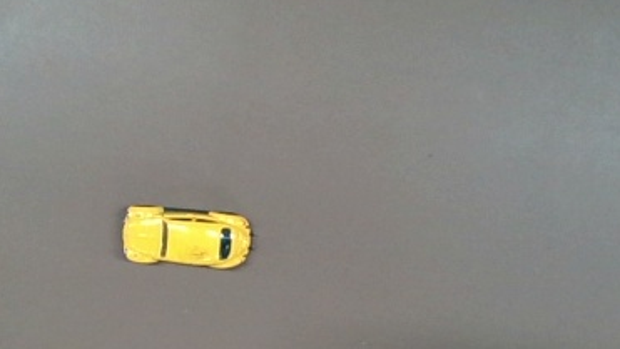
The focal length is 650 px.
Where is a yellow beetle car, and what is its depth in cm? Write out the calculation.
Location: (203, 237)
Endpoints: (122, 232), (250, 241)
Size in pixels = sqrt((250 - 122)^2 + (241 - 232)^2) = 128 px
Real size: about 10.6 cm
Depth = focal length * real size / size in pixels = 650 * 10.6 / 128 = 53.8 cm
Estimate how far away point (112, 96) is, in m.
0.539
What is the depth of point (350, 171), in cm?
54.1
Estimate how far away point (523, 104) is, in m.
0.525
